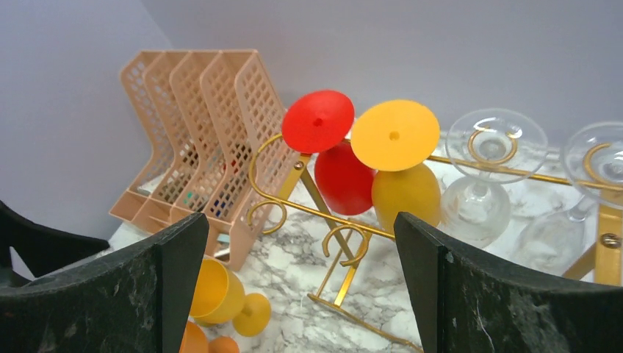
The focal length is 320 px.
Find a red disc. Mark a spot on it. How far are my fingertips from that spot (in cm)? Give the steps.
Where the fingertips would meet: at (301, 219), depth ≈ 14.9 cm
Red disc: at (319, 118), depth ≈ 31.5 cm
Ahead = object depth − fingertip depth = 31.5 − 14.9 = 16.6 cm
Right of the fingertips ≈ 1.1 cm
Down from the fingertips ≈ -7.9 cm
Straight-line distance = √(ahead² + right² + down²) = √(16.6² + 1.1² + (-7.9)²) = 18.4 cm
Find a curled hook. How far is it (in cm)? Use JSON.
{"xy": [349, 262], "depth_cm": 49.2}
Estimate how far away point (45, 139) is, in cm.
66.1
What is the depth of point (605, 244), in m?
0.194
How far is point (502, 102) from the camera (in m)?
0.576
